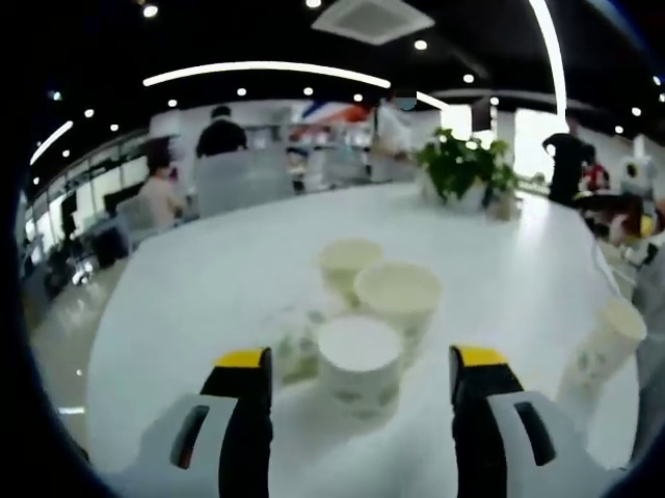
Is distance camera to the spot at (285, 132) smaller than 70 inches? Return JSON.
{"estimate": false}
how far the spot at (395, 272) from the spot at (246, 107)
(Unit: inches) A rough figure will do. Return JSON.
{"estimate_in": 203}
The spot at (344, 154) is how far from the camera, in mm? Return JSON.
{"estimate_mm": 2551}
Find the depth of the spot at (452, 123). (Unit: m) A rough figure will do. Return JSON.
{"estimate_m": 4.50}
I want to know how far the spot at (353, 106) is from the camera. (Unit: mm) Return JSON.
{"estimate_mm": 4852}
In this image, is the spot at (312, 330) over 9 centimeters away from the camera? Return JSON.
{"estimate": true}
